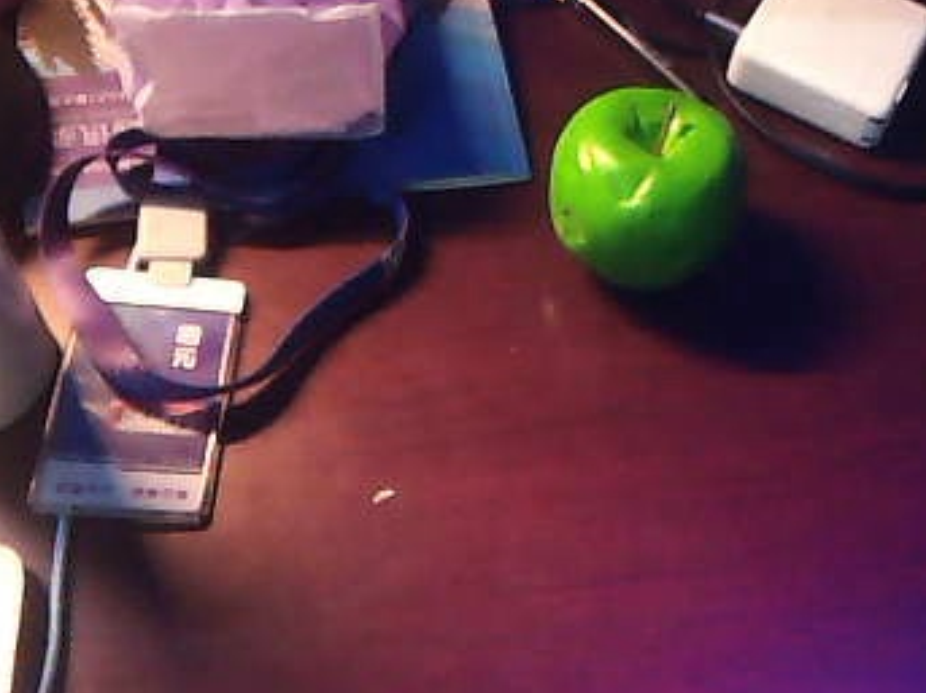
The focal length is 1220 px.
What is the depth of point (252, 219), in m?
0.51
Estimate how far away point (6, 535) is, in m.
0.43
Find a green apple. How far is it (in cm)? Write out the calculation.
Location: (646, 195)
Edge pixels: (646, 87), (646, 287)
Apparent size = 287 - 87 = 200 px
True size ≈ 8.0 cm
Depth = focal length · true size / apparent size = 1220 · 8.0 / 200 = 48.8 cm
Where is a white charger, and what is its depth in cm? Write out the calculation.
Location: (830, 44)
Edge pixels: (755, 15), (908, 83)
Apparent size = √((908 - 755)² + (83 - 15)²) = 167 px
True size ≈ 7.8 cm
Depth = focal length · true size / apparent size = 1220 · 7.8 / 167 = 57.0 cm
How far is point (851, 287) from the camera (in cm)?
53.6
